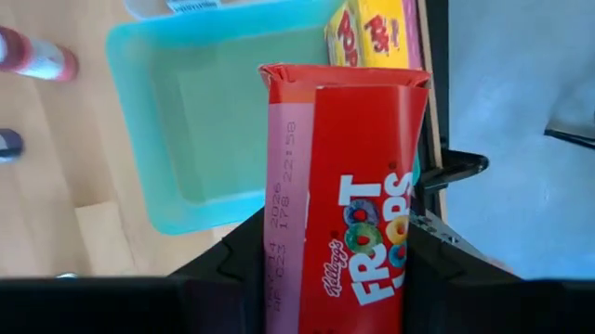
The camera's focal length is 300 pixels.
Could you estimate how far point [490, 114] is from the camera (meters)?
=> Approximately 1.219 meters
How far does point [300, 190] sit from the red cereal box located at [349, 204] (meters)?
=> Approximately 0.011 meters
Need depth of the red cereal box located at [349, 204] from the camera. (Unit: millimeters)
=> Approximately 66 millimeters
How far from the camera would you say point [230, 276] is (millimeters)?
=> Approximately 59 millimeters
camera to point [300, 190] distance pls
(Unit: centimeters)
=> Approximately 6.7 centimeters
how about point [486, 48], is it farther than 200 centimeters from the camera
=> No
